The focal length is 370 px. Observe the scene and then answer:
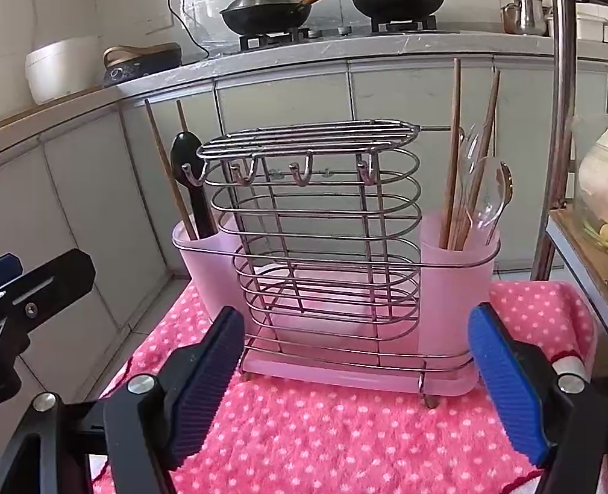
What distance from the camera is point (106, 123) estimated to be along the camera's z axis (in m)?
1.035

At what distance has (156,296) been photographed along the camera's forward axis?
4.405 ft

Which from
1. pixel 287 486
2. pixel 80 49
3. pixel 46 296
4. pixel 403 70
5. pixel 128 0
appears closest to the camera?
pixel 46 296

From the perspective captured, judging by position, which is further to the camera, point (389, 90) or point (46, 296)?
point (389, 90)

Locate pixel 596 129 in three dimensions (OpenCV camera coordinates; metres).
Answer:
(0.434, -0.169, 0.409)

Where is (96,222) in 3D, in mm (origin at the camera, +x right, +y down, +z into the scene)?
(-651, -60, 1030)

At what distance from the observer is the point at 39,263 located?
31.47 inches

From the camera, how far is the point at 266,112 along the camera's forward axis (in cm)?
100.4

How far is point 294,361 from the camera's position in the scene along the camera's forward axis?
1.115 feet

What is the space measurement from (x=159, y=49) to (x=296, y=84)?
1.785 feet

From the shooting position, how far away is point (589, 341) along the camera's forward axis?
327 millimetres

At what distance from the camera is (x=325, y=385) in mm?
352

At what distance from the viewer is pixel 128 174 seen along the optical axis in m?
1.168

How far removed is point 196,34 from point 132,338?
4.203 feet

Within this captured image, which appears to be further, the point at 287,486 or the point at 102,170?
the point at 102,170

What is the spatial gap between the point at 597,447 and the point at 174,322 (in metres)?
0.469

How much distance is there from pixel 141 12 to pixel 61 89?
0.647m

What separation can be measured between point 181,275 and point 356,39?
1072 mm

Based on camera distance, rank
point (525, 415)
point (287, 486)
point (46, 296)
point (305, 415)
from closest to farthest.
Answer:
point (525, 415) < point (46, 296) < point (287, 486) < point (305, 415)

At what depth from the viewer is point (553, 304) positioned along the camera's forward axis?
34.9cm

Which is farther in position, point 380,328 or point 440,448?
point 380,328

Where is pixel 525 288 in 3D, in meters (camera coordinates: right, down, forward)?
(0.259, 0.055, 0.383)

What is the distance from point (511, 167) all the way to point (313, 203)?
0.605 meters
